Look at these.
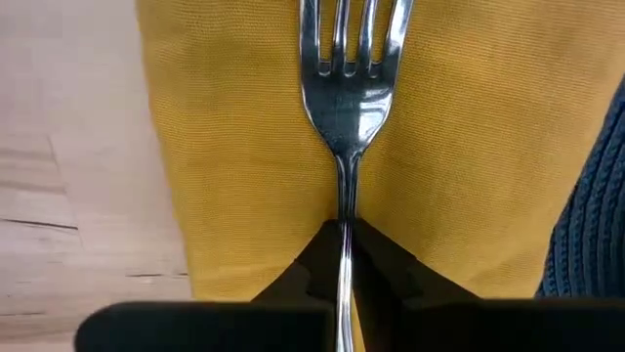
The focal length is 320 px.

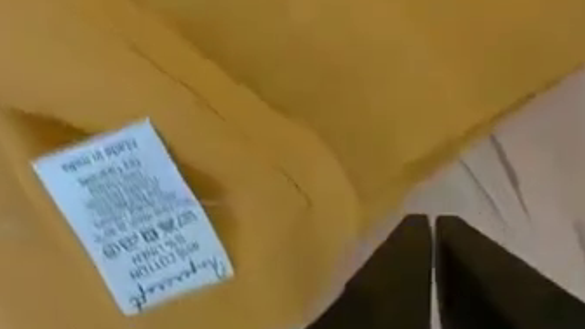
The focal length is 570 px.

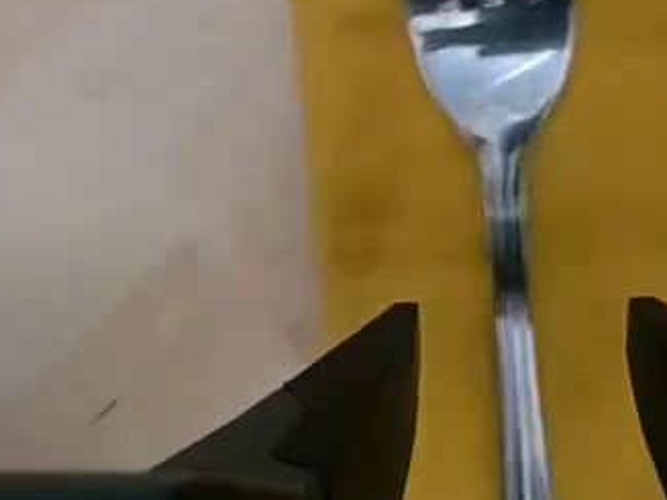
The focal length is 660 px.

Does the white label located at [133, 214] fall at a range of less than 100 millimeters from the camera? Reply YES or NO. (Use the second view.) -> NO
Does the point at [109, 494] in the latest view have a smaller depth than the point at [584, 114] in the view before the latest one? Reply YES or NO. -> YES
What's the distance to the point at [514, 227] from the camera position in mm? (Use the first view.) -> 98
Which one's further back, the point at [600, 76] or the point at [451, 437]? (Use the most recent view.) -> point at [451, 437]
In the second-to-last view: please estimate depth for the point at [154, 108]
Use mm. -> 142
